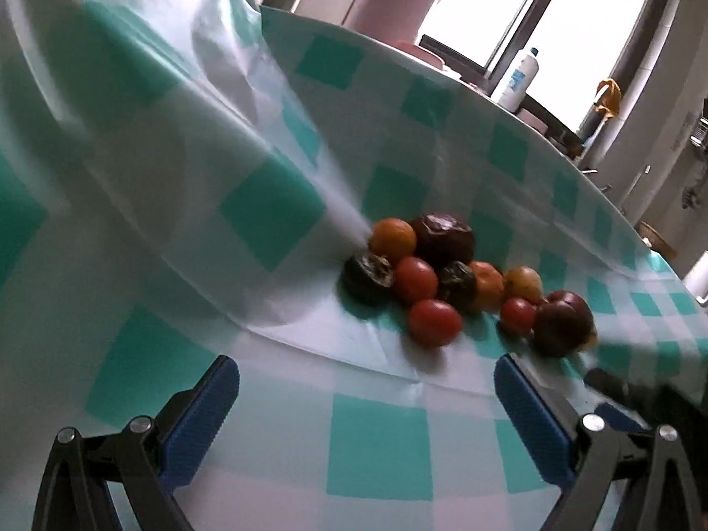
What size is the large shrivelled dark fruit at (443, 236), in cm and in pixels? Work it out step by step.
Physical size ≈ 4.3 cm
Edges: (438, 213), (449, 263)
Apparent size = sqrt((449 - 438)^2 + (263 - 213)^2) = 51 px
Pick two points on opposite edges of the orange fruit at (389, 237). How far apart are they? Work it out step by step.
Physical size ≈ 3.7 cm
Edges: (373, 227), (413, 254)
Apparent size = sqrt((413 - 373)^2 + (254 - 227)^2) = 48 px
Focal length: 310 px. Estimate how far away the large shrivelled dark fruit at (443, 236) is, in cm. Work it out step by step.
Distance from the camera = focal length * physical size / apparent size = 310 * 4.3 / 51 = 26.1 cm
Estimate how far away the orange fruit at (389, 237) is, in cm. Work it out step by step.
Distance from the camera = focal length * physical size / apparent size = 310 * 3.7 / 48 = 23.9 cm
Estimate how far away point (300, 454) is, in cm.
12.3
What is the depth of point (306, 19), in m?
0.248
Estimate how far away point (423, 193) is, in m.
0.293
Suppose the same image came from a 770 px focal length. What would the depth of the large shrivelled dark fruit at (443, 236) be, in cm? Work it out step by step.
Distance from the camera = focal length * physical size / apparent size = 770 * 4.3 / 51 = 64.9 cm
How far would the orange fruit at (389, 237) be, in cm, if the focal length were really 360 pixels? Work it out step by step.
Distance from the camera = focal length * physical size / apparent size = 360 * 3.7 / 48 = 27.8 cm
